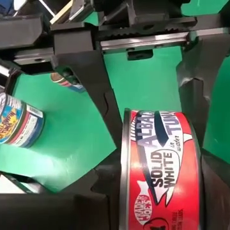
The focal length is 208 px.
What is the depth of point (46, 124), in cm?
38.3
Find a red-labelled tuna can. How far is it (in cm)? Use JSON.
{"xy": [158, 167], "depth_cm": 8.2}
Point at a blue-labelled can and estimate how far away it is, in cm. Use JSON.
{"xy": [11, 121], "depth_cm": 34.4}
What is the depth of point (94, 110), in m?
0.307
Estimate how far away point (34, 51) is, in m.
0.118
